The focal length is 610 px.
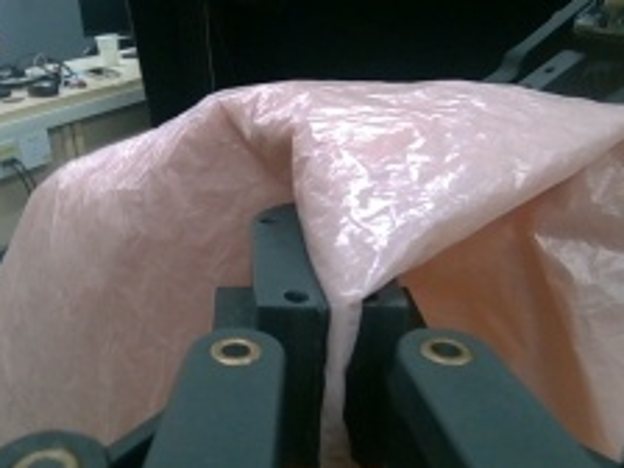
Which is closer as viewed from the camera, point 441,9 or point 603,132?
point 603,132

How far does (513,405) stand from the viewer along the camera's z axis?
2.63 inches

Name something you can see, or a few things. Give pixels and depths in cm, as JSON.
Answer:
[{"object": "bag", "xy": [433, 204], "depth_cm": 9.6}]

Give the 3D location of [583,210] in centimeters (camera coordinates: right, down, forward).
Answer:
(5.3, -0.5, 12.5)

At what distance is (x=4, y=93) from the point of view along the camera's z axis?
1.499 m

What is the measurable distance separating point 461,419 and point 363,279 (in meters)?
0.027

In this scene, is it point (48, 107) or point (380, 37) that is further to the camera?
point (48, 107)

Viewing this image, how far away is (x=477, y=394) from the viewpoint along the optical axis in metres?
0.068

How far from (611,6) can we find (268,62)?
1338 millimetres

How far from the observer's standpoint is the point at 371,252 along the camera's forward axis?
0.292 ft

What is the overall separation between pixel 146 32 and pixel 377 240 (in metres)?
1.376

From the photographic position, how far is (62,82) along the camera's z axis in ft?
5.279

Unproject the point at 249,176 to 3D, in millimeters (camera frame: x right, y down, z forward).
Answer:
(-15, -13, 141)

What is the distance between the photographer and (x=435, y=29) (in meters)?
1.250

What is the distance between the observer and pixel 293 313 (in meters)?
0.082

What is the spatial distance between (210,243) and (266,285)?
64 mm

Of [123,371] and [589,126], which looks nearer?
[589,126]

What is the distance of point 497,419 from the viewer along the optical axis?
64 mm
